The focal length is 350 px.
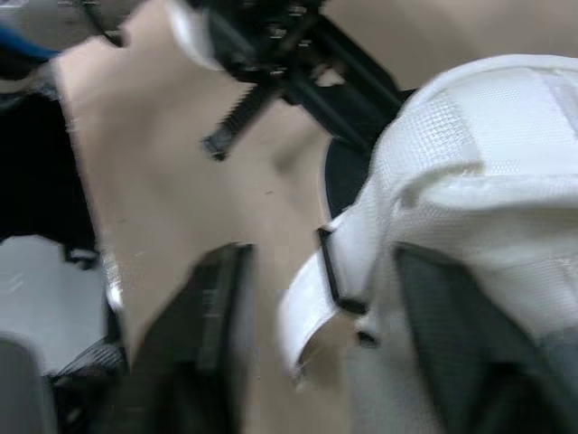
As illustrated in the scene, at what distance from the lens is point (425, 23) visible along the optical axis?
0.18 m

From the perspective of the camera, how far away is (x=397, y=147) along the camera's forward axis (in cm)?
10.1

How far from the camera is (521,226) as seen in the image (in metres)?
0.09

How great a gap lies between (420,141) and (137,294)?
19.0cm

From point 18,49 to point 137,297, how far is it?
15.0cm

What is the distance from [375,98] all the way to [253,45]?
0.158 feet

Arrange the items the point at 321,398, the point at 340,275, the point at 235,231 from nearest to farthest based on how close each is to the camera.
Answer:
the point at 340,275, the point at 321,398, the point at 235,231

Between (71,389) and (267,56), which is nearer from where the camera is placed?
(267,56)

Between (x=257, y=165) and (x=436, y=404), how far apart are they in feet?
0.52

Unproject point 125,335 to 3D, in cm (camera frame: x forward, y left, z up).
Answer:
(21.7, 10.2, -7.1)

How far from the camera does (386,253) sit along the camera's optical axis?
99mm

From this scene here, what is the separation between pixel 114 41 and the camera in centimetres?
18.5

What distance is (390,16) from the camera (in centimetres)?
19.1

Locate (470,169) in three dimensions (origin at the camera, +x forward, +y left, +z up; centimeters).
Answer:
(8.6, -4.4, 1.2)

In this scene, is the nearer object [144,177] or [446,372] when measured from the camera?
[446,372]

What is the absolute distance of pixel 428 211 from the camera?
9.0 centimetres

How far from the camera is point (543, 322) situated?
0.09 m

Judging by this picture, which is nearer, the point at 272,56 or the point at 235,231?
the point at 272,56

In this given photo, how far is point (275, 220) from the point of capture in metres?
0.19

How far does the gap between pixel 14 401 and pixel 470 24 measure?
0.35 meters

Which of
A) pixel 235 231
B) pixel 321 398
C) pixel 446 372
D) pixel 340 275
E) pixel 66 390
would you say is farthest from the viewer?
pixel 66 390

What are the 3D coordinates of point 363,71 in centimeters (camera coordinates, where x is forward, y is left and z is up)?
(13.2, -2.7, 5.5)

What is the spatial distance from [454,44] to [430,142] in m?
0.11
